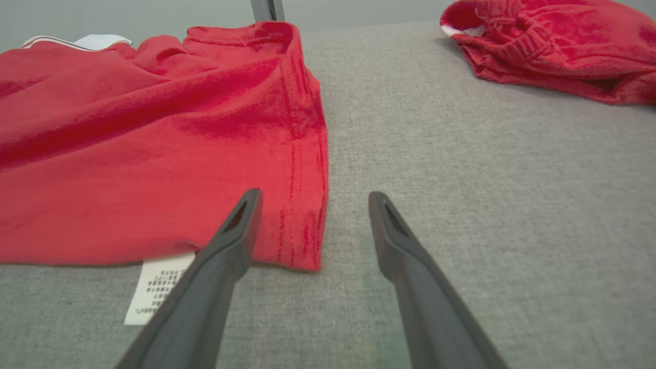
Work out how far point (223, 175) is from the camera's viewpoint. 0.147 m
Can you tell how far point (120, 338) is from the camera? 0.101 m
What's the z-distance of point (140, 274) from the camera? 0.117 m
